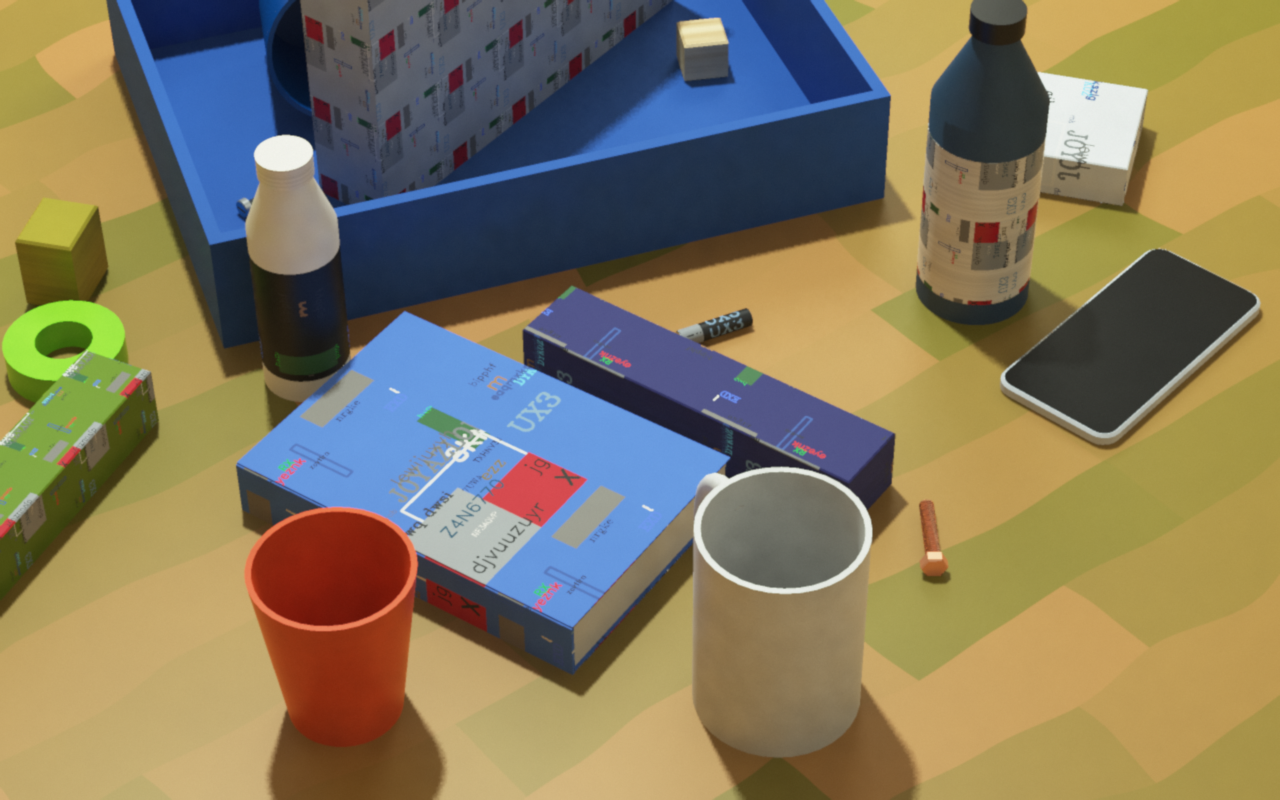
How far are the phone seen at (1129, 346) and the point at (329, 116) from each other? Round it. Tell me briefly.
Looks like 0.5 m.
Please give distance of the bottle seen at (983, 172) from the block seen at (702, 49). Round it. Tell me briefly.
Just about 0.3 m.
If I'm looking through this camera, how far away is the phone seen at (1129, 346)? Round it. Tell me briefly.
Estimated at 1.6 m.
What's the depth to the bottle seen at (983, 172)? Round it. Tell me briefly.
Roughly 1.5 m from the viewpoint.
Using depth, how far is the point at (197, 247) from the box seen at (705, 395)? Round it. Tell me briefly.
My estimate is 0.3 m.
